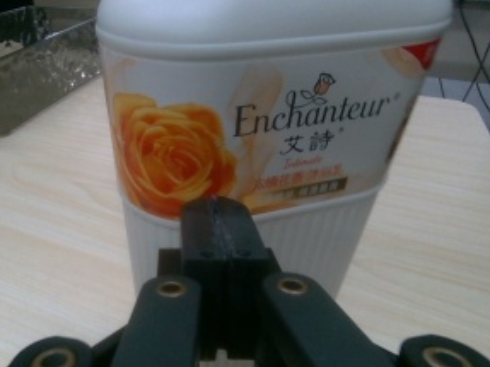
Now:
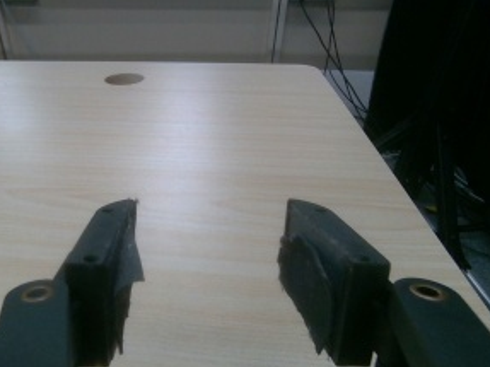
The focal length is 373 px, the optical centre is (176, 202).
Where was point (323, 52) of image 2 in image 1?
[475, 62]
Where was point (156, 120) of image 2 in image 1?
hidden
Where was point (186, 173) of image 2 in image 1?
hidden
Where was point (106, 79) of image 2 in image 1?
hidden
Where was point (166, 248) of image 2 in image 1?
hidden
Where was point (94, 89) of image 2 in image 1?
hidden
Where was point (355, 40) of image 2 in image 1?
out of view
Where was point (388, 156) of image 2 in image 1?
out of view
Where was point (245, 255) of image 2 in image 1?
[379, 326]
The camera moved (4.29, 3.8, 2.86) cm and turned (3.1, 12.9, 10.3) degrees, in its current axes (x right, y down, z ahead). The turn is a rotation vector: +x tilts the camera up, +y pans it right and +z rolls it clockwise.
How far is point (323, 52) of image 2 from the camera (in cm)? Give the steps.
In image 1: (475, 62)
Lens distortion: small
Corrected for the turn = (475, 62) rotated by (-3.1, -12.9, -10.3) degrees = (330, 64)
Shift in y = 64 - 52 = 12 px
Pixels from centre = 64 - 202 = -138 px
Depth = (focal length * move down - pixels from centre * move ahead) / shift = (373 * 3.8 - (-138) * 2.86) / 12 = (1417.4 - (-394.68)) / 12 = 1812.08 / 12 = 151.0 cm
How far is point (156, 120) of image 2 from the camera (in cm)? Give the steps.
In image 1: hidden, so can't triangulate
Depth by eye: about 36.3 cm
